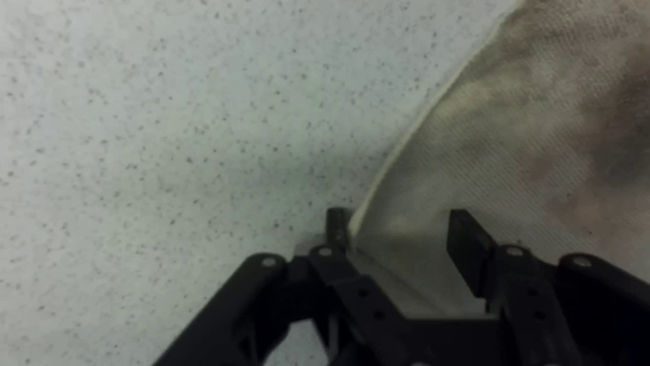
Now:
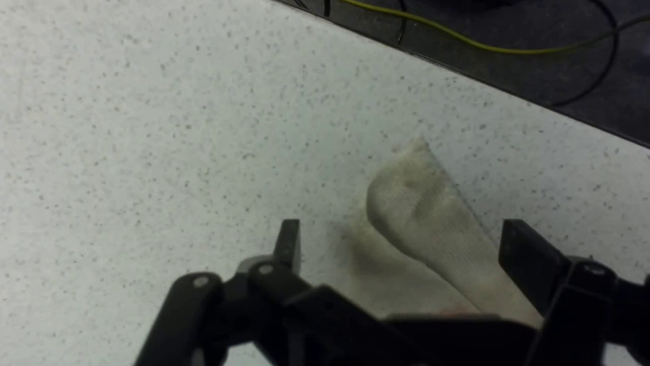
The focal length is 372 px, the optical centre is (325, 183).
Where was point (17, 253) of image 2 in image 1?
[208, 125]
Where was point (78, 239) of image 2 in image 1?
[288, 61]
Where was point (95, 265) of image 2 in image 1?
[319, 93]
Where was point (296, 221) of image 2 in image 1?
on the gripper
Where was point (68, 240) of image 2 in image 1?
[274, 68]
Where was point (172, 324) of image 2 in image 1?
on the gripper
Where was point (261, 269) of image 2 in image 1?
on the gripper
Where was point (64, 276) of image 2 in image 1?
[282, 132]
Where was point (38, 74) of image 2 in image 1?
out of view
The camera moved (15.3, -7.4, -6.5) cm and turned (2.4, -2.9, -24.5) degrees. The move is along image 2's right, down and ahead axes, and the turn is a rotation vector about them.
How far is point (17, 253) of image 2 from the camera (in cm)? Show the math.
Same point in image 1: (208, 125)
Lens distortion: small
Corrected for the turn = (208, 125) rotated by (-2.4, 2.9, 24.5) degrees = (259, 103)
Shift in x = 259 - 17 = 242 px
Pixels from centre = 259 - 325 = -66 px
Depth = (focal length * move right - pixels from centre * move ahead) / shift = (372 * 15.3 - (-66) * (-6.5)) / 242 = (5691.6 - 429) / 242 = 5262.6 / 242 = 21.7 cm
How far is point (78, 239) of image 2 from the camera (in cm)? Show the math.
Same point in image 1: (288, 61)
Lens distortion: small
Corrected for the turn = (288, 61) rotated by (-2.4, 2.9, 24.5) degrees = (357, 77)
Shift in x = 357 - 78 = 279 px
Pixels from centre = 357 - 325 = 32 px
Depth = (focal length * move right - pixels from centre * move ahead) / shift = (372 * 15.3 - 32 * (-6.5)) / 279 = (5691.6 - (-208)) / 279 = 5899.6 / 279 = 21.1 cm
